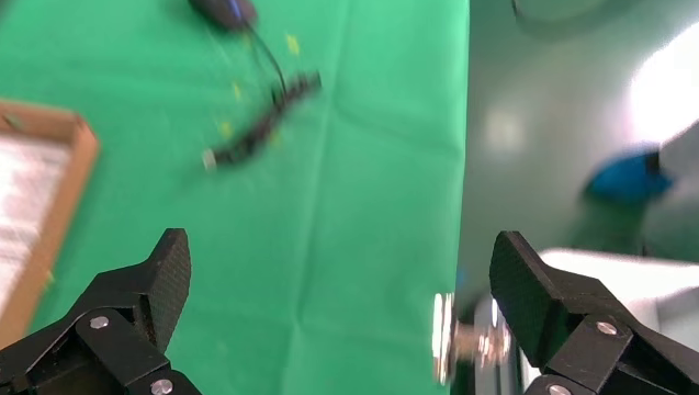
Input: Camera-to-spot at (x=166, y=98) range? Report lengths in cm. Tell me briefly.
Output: Close to 53.7cm.
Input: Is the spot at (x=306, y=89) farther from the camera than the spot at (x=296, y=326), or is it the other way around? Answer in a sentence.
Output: My answer is the spot at (x=306, y=89).
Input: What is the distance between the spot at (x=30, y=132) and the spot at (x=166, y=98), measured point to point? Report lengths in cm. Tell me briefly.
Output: 14.6cm or so.
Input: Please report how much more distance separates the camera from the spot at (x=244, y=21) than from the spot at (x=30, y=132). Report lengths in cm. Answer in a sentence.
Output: That's about 10.8cm.
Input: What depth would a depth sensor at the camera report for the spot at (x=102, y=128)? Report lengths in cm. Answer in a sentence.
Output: I'd say 50.8cm.
